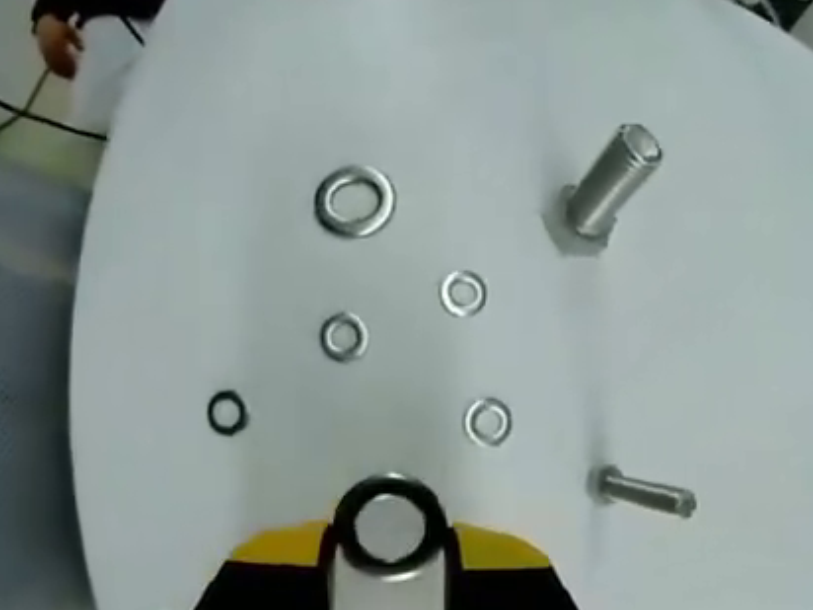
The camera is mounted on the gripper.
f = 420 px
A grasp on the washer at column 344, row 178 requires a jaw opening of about 3.4 centimeters.
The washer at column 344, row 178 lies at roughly 18.1 centimeters from the camera.
